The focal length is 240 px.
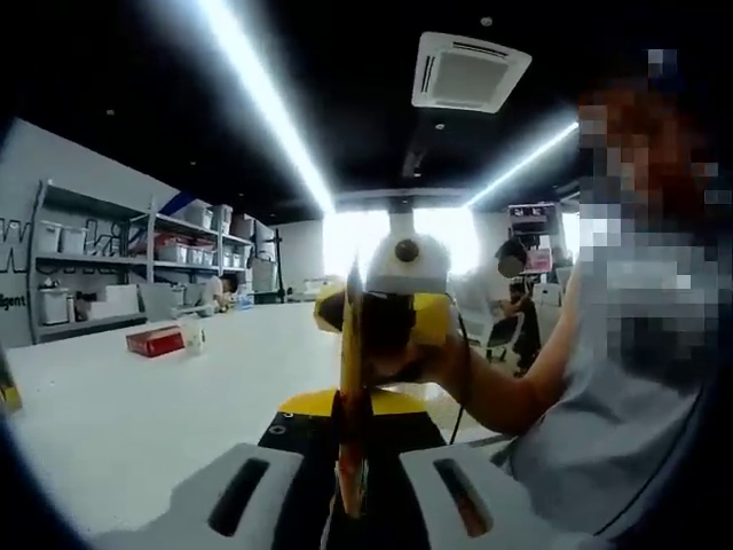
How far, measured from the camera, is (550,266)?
2064mm

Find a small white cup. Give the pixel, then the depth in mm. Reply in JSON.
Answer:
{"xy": [192, 335], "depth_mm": 523}

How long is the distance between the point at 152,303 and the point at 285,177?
299.9cm

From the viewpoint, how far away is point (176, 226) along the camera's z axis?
2.587 metres

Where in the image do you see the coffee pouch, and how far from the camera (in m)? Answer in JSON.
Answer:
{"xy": [349, 355], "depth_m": 0.105}

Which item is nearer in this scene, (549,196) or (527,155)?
(527,155)

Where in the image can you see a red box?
[155,340]

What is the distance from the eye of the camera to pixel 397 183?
177.93 inches

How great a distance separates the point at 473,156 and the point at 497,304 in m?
2.789

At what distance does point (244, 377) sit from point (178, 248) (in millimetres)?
3094

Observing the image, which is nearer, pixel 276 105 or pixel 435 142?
pixel 276 105

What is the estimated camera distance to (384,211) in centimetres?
529.1

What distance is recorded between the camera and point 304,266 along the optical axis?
205.39 inches

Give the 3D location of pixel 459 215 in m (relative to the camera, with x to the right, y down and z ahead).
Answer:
(2.301, -1.436, 5.179)

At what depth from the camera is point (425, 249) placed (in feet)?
0.706

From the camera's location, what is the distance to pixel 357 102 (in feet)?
6.849

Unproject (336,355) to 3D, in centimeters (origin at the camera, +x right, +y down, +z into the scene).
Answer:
(-5.7, 18.2, 54.8)

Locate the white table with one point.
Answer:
[138, 424]

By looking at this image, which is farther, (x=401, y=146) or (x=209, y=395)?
(x=401, y=146)

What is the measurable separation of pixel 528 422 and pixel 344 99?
275.8 cm

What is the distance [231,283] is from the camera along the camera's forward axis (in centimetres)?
271.5
